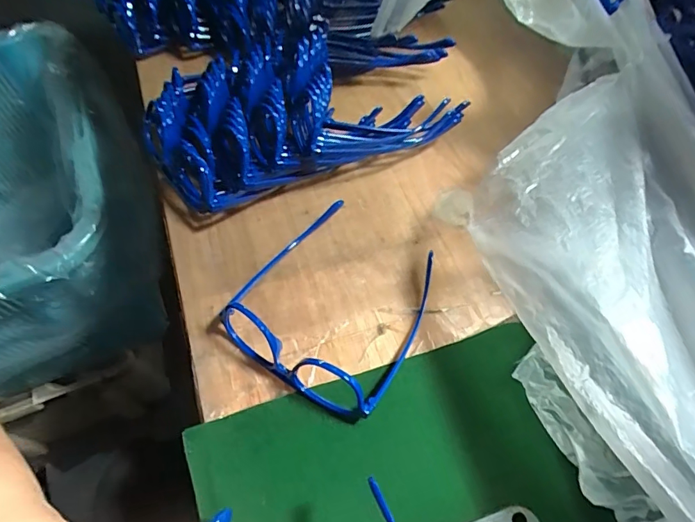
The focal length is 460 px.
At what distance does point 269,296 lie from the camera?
0.348m

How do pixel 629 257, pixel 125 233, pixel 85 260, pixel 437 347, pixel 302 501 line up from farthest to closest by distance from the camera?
pixel 125 233 > pixel 85 260 > pixel 437 347 > pixel 302 501 > pixel 629 257

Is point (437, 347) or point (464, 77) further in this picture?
point (464, 77)

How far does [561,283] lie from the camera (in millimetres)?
248

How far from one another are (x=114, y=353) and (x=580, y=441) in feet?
2.340

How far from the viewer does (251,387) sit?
316mm

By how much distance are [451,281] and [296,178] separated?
0.507 feet

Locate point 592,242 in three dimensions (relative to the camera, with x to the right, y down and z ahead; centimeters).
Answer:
(13.4, -1.0, 25.1)

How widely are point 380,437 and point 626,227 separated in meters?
0.192

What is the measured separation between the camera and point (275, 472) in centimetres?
29.2

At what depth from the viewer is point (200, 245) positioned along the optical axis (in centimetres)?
37.2

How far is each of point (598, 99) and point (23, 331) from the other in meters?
0.692

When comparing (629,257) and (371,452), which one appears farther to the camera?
(371,452)

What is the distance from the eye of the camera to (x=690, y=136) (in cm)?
27.3

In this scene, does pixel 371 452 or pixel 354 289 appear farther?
pixel 354 289

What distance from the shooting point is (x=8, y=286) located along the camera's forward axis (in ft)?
1.608

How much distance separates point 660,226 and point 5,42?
85.7 centimetres

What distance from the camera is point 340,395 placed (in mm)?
309

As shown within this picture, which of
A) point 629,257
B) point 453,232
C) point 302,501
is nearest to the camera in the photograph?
point 629,257

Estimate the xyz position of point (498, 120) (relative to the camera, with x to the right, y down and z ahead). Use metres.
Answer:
(0.150, -0.140, 0.457)

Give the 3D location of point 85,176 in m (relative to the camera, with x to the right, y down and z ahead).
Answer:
(-0.308, -0.100, 0.541)

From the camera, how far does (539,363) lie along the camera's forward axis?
0.317m

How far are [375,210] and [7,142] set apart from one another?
73.2 cm
